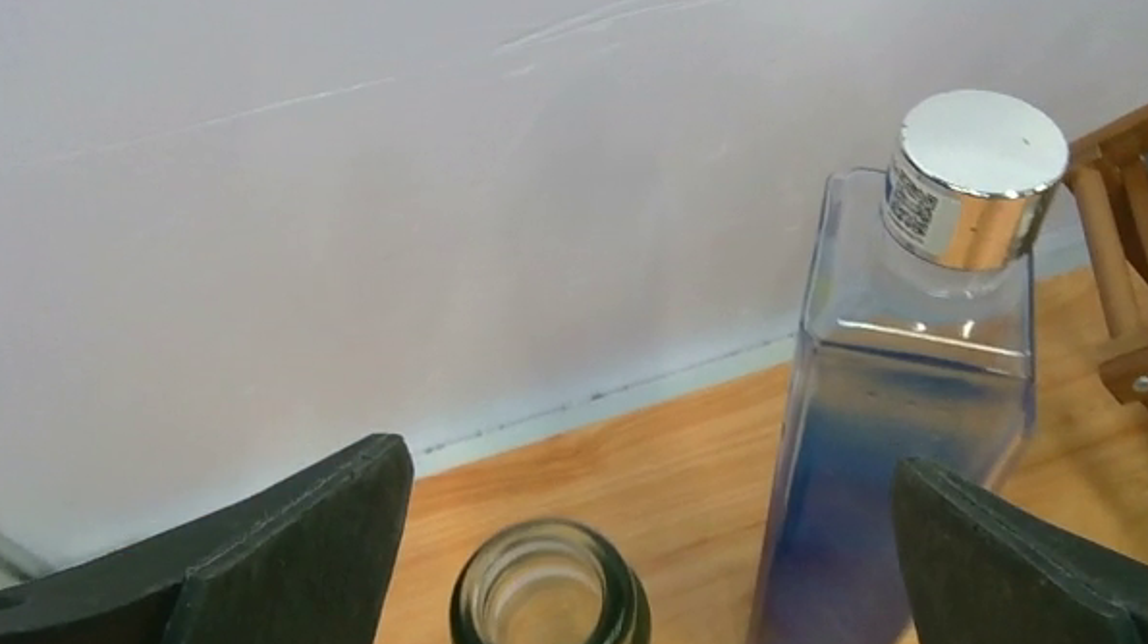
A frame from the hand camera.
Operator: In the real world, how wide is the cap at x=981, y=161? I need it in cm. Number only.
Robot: 3.1
